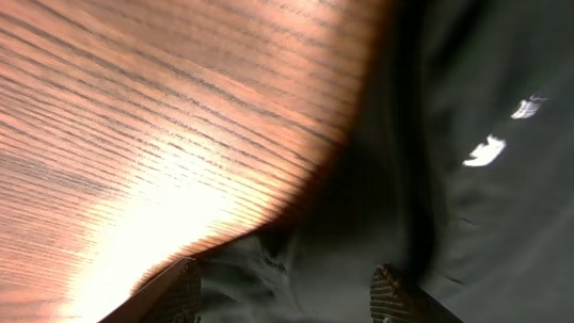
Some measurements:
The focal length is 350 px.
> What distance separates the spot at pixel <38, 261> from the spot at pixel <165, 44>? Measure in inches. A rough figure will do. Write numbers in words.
six inches
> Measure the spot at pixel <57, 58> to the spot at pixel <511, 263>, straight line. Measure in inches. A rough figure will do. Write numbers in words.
eleven inches
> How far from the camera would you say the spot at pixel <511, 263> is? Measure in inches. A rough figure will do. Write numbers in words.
nine inches
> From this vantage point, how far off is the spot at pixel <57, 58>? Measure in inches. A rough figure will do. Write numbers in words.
five inches
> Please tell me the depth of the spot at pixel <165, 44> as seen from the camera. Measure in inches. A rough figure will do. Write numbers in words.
five inches
